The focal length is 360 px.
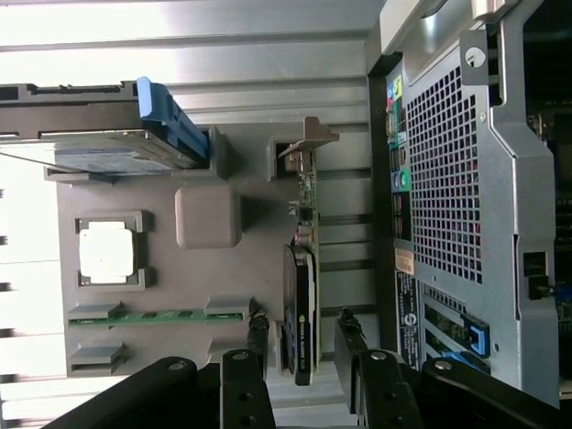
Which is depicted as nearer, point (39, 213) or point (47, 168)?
point (47, 168)

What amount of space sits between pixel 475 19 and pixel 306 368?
21.4cm

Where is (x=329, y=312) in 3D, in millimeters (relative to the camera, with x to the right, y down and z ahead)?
(38, 86, 315)

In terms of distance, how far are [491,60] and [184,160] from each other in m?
0.179

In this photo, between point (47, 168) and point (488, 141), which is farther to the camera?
point (47, 168)

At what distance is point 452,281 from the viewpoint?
202mm

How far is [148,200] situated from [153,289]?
0.075 m

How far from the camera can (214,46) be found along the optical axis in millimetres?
308

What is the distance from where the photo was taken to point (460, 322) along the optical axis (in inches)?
7.81

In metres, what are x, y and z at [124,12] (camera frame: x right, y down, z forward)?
(-0.138, -0.172, 0.306)

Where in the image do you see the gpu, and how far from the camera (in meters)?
(302, 307), 0.232 meters

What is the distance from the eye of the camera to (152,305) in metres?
0.304

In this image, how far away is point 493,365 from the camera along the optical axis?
0.163 m

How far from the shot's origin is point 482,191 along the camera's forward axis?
168 millimetres

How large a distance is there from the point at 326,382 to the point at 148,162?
23.5 centimetres

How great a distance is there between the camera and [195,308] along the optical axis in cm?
30.6

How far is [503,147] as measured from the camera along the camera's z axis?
15.1cm

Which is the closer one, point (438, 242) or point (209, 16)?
point (438, 242)
